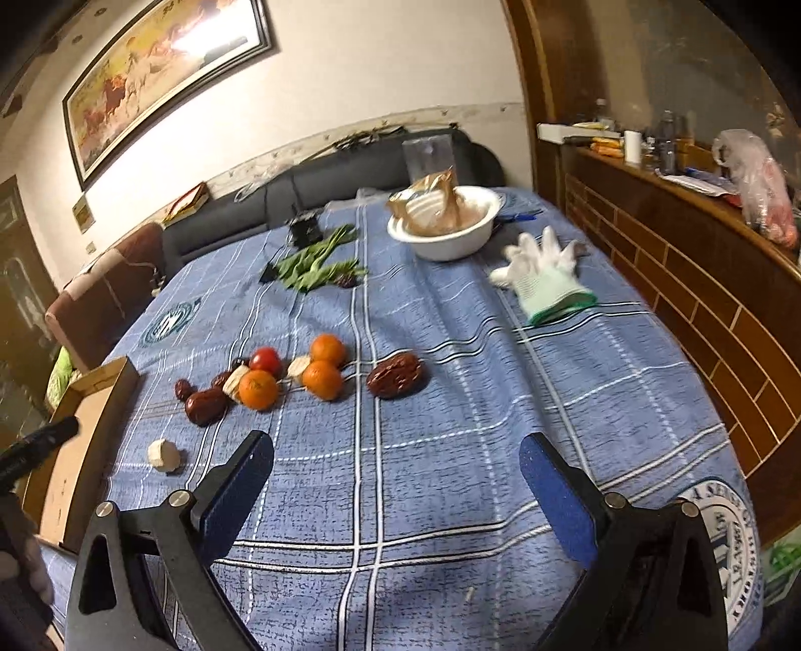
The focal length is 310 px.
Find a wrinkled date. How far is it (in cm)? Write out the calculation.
Position in the image: (399, 376)
Opposite edges: (370, 390), (422, 363)
Apparent size = √((422 - 370)² + (390 - 363)²) = 59 px
Real size ≈ 4.5 cm
Distance from the camera = focal length · real size / apparent size = 310 · 4.5 / 59 = 23.6 cm
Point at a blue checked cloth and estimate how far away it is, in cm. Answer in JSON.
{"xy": [396, 525], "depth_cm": 16.2}
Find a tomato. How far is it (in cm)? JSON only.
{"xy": [265, 358], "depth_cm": 27.7}
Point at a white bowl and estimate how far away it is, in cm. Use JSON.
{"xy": [457, 245], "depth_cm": 34.5}
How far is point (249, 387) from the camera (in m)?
0.243
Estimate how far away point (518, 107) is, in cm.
110.7
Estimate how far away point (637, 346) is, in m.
0.202
